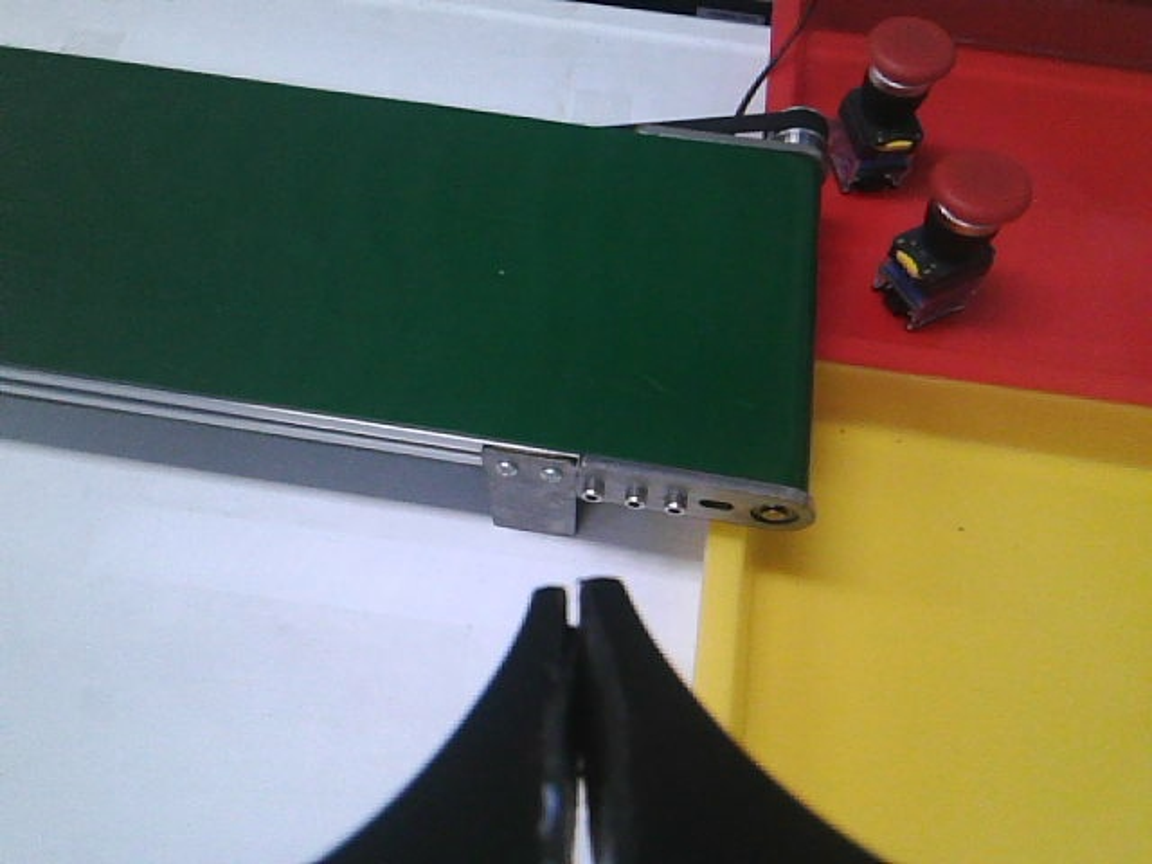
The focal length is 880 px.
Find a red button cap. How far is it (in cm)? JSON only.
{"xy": [913, 53], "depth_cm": 38.5}
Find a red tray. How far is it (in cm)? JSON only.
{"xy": [1057, 319], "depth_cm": 41.1}
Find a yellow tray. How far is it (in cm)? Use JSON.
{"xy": [929, 657], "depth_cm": 33.6}
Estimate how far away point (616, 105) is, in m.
0.47
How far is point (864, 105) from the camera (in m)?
0.41
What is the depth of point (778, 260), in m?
0.34
